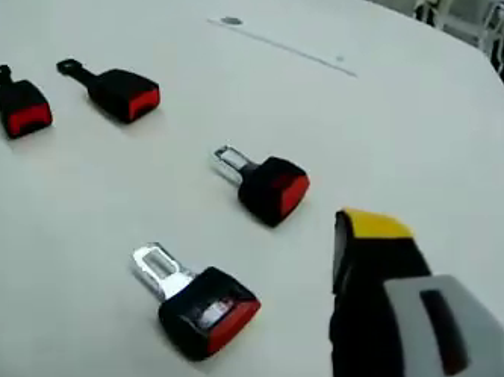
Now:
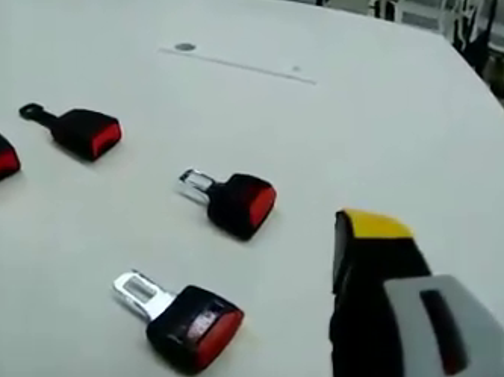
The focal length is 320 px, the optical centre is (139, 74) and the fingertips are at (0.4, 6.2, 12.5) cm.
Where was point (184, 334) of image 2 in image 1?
[198, 317]
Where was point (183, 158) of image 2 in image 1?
[220, 132]
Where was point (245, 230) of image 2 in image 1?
[274, 217]
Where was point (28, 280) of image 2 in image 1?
[45, 241]
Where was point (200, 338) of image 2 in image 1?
[213, 324]
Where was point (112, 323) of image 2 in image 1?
[126, 297]
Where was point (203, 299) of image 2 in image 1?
[223, 283]
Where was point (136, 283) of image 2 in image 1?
[156, 257]
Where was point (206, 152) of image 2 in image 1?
[243, 129]
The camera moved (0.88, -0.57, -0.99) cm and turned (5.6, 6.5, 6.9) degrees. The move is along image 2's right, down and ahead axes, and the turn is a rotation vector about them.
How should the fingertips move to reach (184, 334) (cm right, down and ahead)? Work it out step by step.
In image 1: (198, 317)
Lens distortion: too large to triangulate
Depth ≈ 13.5 cm
Right of the camera ≈ 2.5 cm
Down from the camera ≈ 14.7 cm
Offset = (right, down, depth) - fingertips = (2.5, 14.7, 13.5) - (0.4, 6.2, 12.5) = (2.1, 8.5, 1.0) cm
Between the fingers? no
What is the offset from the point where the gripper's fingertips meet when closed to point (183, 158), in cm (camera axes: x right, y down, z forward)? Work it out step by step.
In image 1: (220, 132)
Lens distortion: small
Without the rotation = (220, 132) rotated by (-5.6, -6.5, -6.9) degrees = (192, 155)
Shift in x = 192 - 183 = 9 px, too small to triangulate
Depth ≈ 32.5 cm
Right of the camera ≈ 4.6 cm
Down from the camera ≈ 8.8 cm
Offset = (right, down, depth) - fingertips = (4.6, 8.8, 32.5) - (0.4, 6.2, 12.5) = (4.2, 2.6, 20.0) cm
Between the fingers? no
